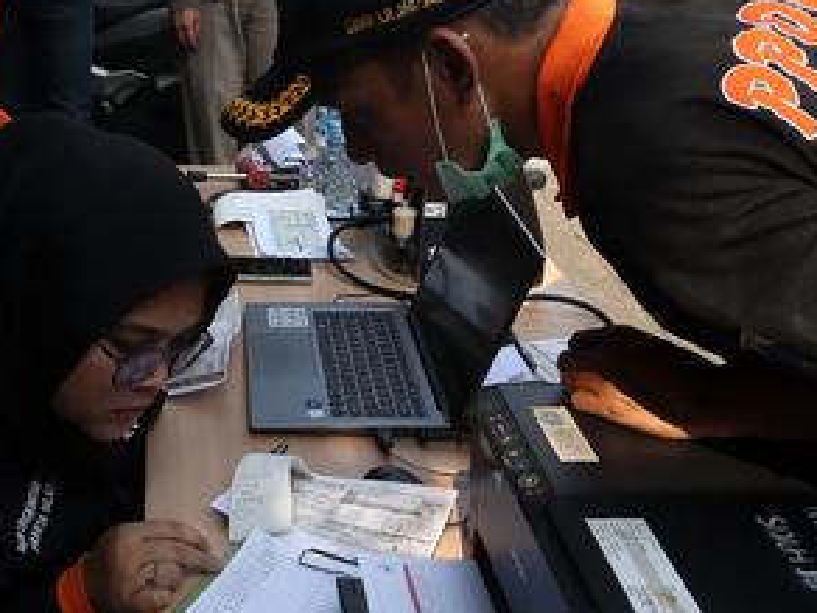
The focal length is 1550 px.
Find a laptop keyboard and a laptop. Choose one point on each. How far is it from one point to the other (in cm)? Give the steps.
Laptop keyboard: at (367, 365), depth ~ 178.6 cm
Laptop: at (398, 337), depth ~ 185.8 cm
Difference across the image ~ 4.9 cm
Depth difference = 185.8 - 178.6 = 7.2 cm
Straight-line distance = sqrt(difference across the image**2 + depth difference**2) = sqrt(4.9**2 + 7.2**2) = 8.7 cm
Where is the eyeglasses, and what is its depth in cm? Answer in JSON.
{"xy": [155, 359], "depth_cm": 153.6}
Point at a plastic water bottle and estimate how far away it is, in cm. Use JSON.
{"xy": [339, 172], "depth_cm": 249.5}
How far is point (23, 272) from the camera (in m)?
1.509
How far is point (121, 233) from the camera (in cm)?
150.2
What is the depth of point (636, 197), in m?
1.243
